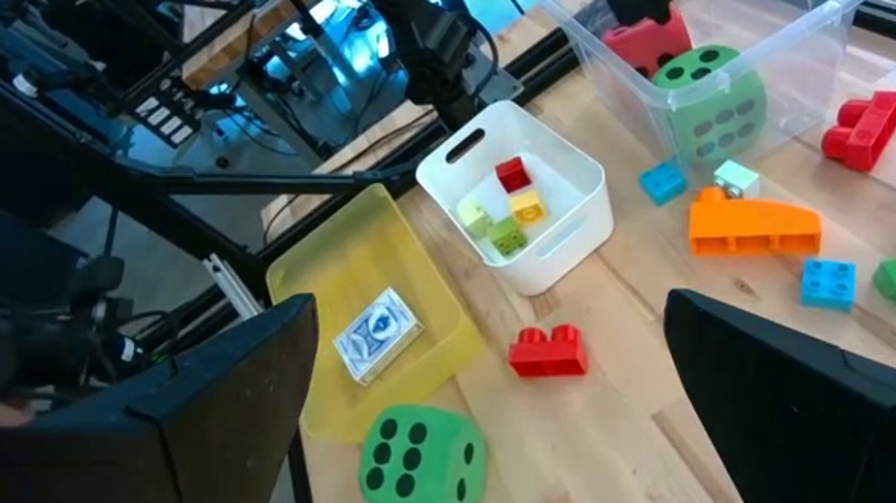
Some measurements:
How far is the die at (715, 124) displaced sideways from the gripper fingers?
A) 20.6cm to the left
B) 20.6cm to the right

B

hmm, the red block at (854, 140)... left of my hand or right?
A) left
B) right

B

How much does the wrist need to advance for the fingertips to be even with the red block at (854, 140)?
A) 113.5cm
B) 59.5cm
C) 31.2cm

C

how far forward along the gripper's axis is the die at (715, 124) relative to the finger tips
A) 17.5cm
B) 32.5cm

B

